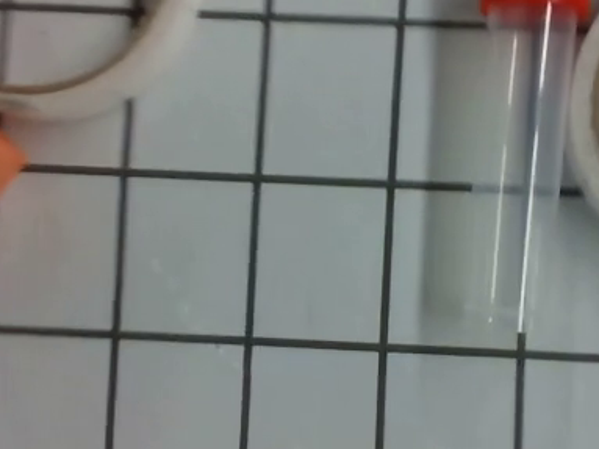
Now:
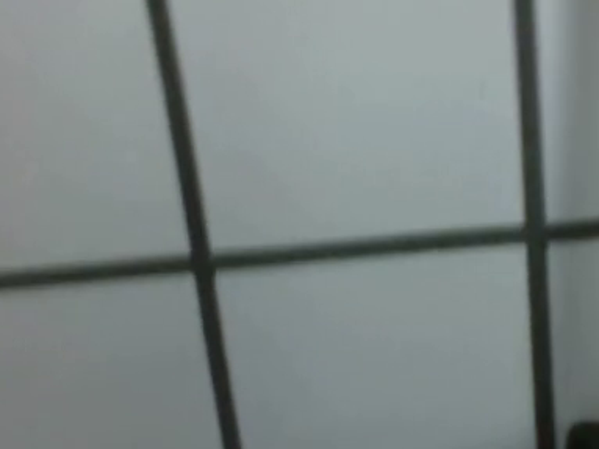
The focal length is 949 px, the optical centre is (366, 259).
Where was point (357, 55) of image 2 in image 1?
[322, 142]
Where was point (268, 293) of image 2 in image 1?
[271, 235]
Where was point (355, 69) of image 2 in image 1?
[320, 147]
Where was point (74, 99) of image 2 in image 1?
[209, 145]
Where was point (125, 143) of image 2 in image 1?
[226, 165]
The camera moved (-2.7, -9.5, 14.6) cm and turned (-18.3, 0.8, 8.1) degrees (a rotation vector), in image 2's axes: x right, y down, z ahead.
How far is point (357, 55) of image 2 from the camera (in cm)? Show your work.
In image 1: (322, 142)
Lens distortion: small
Corrected for the turn = (322, 142) rotated by (18.3, -0.8, -8.1) degrees = (263, -180)
Shift in y = -180 − 55 = -235 px
Pixels from centre = -180 − 259 = -439 px
Depth = (focal length × move down − pixels from centre × move ahead) / shift = (949 × (-9.5) − (-439) × 14.6) / (-235) = (-9015.5 − (-6409.4)) / (-235) = -2606.1 / (-235) = 11.1 cm
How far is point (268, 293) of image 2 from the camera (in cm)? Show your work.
In image 1: (271, 235)
Lens distortion: small
Corrected for the turn = (271, 235) rotated by (18.3, -0.8, -8.1) degrees = (226, -65)
Shift in y = -65 − 293 = -358 px
Pixels from centre = -65 − 259 = -324 px
Depth = (focal length × move down − pixels from centre × move ahead) / shift = (949 × (-9.5) − (-324) × 14.6) / (-358) = (-9015.5 − (-4730.4)) / (-358) = -4285.1 / (-358) = 12.0 cm
